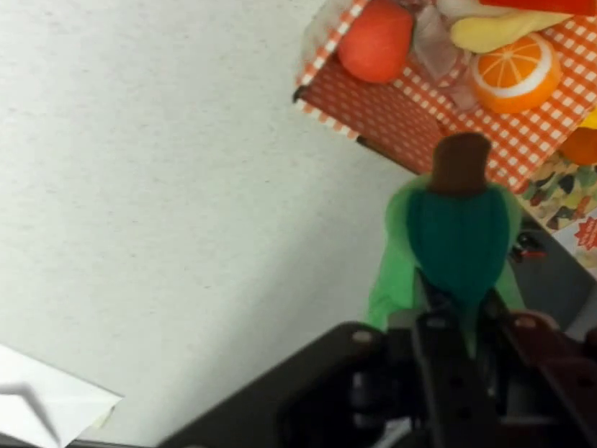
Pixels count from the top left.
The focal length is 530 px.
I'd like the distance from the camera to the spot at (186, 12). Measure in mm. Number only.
347
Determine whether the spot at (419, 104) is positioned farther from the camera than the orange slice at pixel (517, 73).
yes
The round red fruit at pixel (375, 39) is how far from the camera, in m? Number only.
0.327
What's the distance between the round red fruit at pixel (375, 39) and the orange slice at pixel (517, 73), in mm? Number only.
98
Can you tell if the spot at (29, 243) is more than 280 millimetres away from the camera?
yes
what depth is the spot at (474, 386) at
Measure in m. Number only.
0.093
